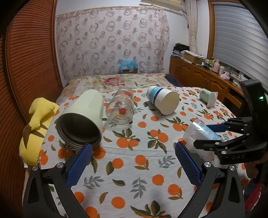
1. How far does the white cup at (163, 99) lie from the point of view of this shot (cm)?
Approx. 24.9 cm
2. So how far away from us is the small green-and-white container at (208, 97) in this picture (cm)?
Approx. 31.2 cm
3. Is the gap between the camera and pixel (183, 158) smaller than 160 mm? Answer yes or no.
Yes
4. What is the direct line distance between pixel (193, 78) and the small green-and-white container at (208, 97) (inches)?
Approx. 59.9 in
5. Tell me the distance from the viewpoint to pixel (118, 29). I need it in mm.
Approx. 1477 mm
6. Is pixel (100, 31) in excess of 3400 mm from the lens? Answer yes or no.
No
